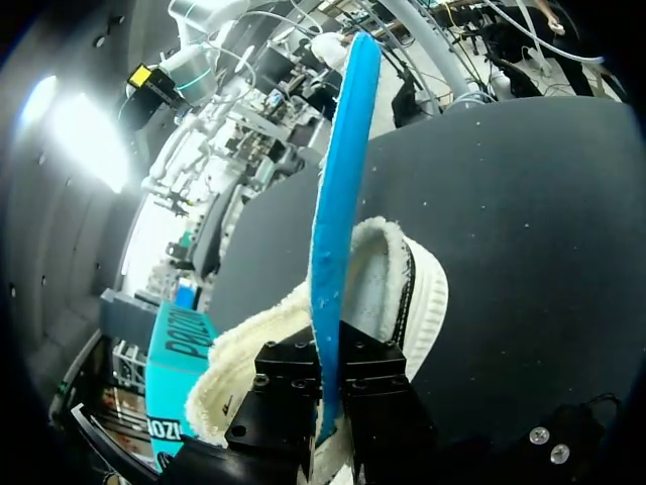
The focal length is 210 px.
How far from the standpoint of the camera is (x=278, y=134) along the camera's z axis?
188.0 cm

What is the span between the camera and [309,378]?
74 millimetres

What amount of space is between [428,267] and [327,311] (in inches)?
2.93

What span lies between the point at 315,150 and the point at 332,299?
1876mm

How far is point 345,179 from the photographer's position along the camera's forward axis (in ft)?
0.22

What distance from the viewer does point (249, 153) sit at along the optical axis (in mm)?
3304

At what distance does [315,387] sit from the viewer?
6.8cm

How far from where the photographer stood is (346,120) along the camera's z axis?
61 mm

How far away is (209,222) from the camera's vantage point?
163.5 centimetres

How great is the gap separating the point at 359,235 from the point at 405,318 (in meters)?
0.06

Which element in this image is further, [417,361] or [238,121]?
[238,121]

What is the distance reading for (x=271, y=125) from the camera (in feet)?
5.90

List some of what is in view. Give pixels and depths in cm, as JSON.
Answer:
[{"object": "shoe", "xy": [414, 293], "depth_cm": 10.5}, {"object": "blue insole", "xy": [338, 182], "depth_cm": 6.6}]

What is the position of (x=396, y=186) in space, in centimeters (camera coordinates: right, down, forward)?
(6.4, -6.0, 19.3)

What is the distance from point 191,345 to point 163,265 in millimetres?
5338

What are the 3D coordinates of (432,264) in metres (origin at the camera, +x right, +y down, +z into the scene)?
(0.066, 0.010, 0.125)

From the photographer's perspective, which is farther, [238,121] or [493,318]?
[238,121]

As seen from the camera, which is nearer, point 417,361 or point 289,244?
point 417,361
